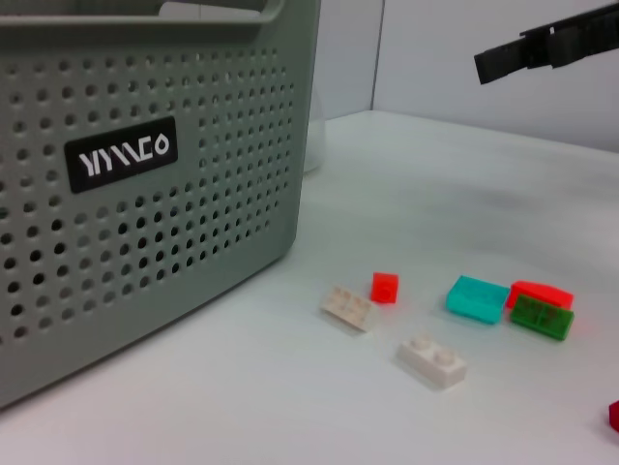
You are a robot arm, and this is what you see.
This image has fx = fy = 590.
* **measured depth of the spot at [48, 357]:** 25 centimeters.
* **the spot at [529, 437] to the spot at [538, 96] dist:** 68 centimeters.
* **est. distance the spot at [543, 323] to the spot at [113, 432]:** 24 centimeters.
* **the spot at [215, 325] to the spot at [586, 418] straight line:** 19 centimeters.
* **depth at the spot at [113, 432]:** 25 centimeters.
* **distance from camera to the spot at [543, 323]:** 34 centimeters.
